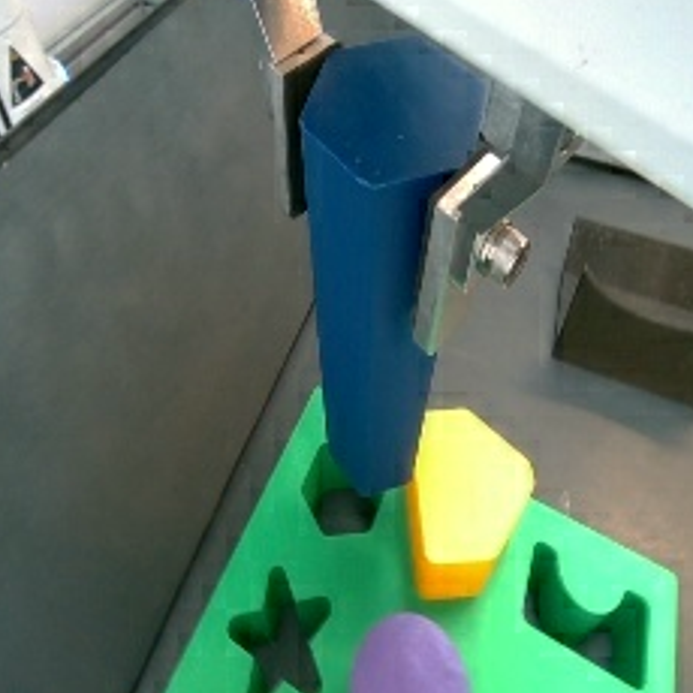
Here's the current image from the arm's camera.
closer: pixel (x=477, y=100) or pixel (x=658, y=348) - pixel (x=477, y=100)
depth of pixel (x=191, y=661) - 0.246m
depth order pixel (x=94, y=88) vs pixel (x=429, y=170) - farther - pixel (x=94, y=88)
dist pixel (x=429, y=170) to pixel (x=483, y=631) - 0.205m
